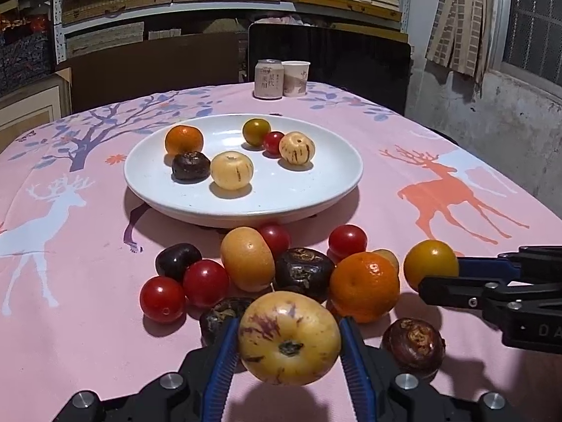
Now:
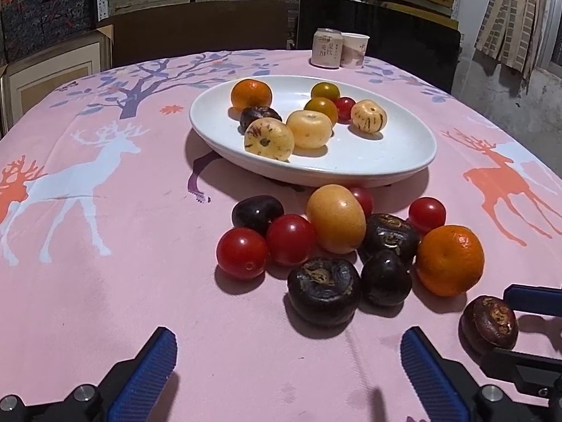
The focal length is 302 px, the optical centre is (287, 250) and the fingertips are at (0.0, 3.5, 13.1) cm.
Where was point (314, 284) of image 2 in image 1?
[220, 325]
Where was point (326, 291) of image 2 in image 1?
[230, 331]
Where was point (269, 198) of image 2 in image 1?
[186, 246]
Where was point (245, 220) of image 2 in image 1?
[166, 268]
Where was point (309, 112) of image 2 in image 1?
[231, 153]
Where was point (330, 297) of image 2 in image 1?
[233, 336]
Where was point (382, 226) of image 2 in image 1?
[293, 262]
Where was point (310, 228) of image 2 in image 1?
[221, 271]
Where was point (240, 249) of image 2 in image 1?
[157, 297]
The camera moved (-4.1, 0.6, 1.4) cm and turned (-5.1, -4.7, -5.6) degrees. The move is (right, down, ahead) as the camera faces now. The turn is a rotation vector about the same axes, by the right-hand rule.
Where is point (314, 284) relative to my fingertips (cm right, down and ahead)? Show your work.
Match in image 1: (220, 325)
Lens distortion: small
With the camera's turn undone = (220, 325) rotated by (5.1, 4.7, 5.6) degrees = (241, 291)
Shift in x = 241 - 314 = -73 px
Pixels from centre = 241 - 287 = -46 px
Depth = (focal length * move right - pixels from centre * move ahead) / shift = (302 * (-4.1) - (-46) * 1.4) / (-73) = (-1238.2 - (-64.4)) / (-73) = -1173.8 / (-73) = 16.1 cm
Right of the camera = (x - centre x) * depth / focal length = (314 - 287) * 16.1 / 302 = 1.4 cm
Down from the camera = (y - centre y) * depth / focal length = (284 - 250) * 16.1 / 302 = 1.8 cm
Offset = (right, down, depth) - fingertips = (1.4, 1.8, 16.1) - (0.0, 3.5, 13.1) = (1.4, -1.7, 3.0) cm
If I closed now, would that point be between the fingertips? no
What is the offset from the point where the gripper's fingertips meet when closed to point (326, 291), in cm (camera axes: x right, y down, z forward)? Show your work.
Match in image 1: (230, 331)
Lens distortion: small
With the camera's turn undone = (230, 331) rotated by (5.1, 4.7, 5.6) degrees = (250, 297)
Shift in x = 250 - 326 = -76 px
Pixels from centre = 250 - 287 = -37 px
Depth = (focal length * move right - pixels from centre * move ahead) / shift = (302 * (-4.1) - (-37) * 1.4) / (-76) = (-1238.2 - (-51.8)) / (-76) = -1186.4 / (-76) = 15.6 cm
Right of the camera = (x - centre x) * depth / focal length = (326 - 287) * 15.6 / 302 = 2.0 cm
Down from the camera = (y - centre y) * depth / focal length = (291 - 250) * 15.6 / 302 = 2.1 cm
Offset = (right, down, depth) - fingertips = (2.0, 2.1, 15.6) - (0.0, 3.5, 13.1) = (2.0, -1.4, 2.5) cm
If I closed now, would that point be between the fingertips? no
